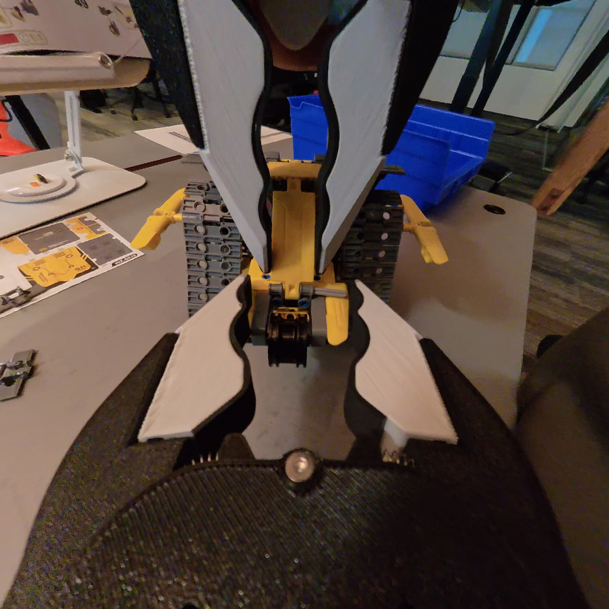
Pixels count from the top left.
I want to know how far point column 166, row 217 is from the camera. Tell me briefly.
I'd estimate 17.5 cm.
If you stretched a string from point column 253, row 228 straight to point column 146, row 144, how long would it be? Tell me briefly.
That's roughly 56.6 cm.
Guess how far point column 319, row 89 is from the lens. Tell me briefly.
Point column 319, row 89 sits about 9.4 cm away.
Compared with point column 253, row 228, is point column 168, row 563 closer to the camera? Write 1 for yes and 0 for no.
1
